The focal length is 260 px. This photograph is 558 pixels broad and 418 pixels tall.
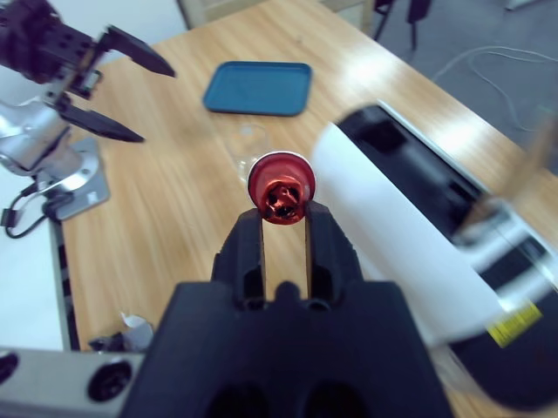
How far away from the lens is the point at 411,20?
1.498 metres

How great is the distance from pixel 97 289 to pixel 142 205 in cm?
15.9

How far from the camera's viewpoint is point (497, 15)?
2015 mm

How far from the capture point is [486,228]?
17.2 centimetres

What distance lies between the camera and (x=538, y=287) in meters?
0.154

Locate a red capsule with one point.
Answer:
(281,186)

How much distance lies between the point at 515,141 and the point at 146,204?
1.861 meters

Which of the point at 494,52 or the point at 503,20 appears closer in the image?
the point at 494,52

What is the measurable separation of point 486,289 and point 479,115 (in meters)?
1.849

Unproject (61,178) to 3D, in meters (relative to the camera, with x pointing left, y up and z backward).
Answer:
(0.428, 0.082, -0.486)

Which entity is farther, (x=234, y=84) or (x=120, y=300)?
(x=234, y=84)

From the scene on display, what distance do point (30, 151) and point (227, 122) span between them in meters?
0.334

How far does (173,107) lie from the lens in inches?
23.56

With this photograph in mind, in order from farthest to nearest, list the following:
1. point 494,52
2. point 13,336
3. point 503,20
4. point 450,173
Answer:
1. point 503,20
2. point 494,52
3. point 13,336
4. point 450,173

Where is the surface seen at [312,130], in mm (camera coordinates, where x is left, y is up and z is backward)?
(-54, 187, -529)

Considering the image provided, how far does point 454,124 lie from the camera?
507 mm

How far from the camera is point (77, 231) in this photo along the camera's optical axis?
0.464m

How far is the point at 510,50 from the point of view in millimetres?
1803
